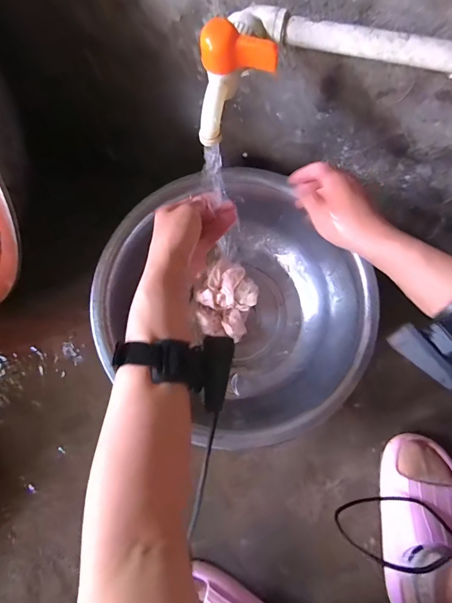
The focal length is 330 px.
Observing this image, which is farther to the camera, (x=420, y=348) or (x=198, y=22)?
(x=198, y=22)

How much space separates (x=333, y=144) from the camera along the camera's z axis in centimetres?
44.2

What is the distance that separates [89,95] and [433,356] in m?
0.62

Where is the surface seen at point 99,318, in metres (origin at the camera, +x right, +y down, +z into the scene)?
(-0.174, 0.023, 0.450)

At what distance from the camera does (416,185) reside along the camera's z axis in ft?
1.53

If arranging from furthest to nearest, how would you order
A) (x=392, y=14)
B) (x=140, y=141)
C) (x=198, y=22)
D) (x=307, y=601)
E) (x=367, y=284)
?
(x=140, y=141)
(x=307, y=601)
(x=367, y=284)
(x=198, y=22)
(x=392, y=14)

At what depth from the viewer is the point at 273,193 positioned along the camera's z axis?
0.50 metres

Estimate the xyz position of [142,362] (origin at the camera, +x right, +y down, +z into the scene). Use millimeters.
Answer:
(-68, 50, 268)

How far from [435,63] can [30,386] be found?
0.70m

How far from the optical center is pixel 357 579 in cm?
49.1

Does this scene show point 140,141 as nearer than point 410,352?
No

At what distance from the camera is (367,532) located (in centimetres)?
50.5

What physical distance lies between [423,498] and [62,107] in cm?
81.8

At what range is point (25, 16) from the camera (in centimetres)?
45.4

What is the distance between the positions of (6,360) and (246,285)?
454mm

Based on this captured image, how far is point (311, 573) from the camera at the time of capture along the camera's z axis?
503mm

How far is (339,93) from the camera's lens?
0.37 m

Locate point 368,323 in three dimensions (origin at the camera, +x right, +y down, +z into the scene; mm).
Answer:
(188, 29, 435)

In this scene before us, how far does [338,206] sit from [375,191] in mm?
206

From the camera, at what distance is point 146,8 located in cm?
35.4

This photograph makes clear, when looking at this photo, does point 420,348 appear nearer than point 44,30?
Yes

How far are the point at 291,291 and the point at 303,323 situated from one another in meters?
0.06

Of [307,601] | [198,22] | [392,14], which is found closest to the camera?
[392,14]
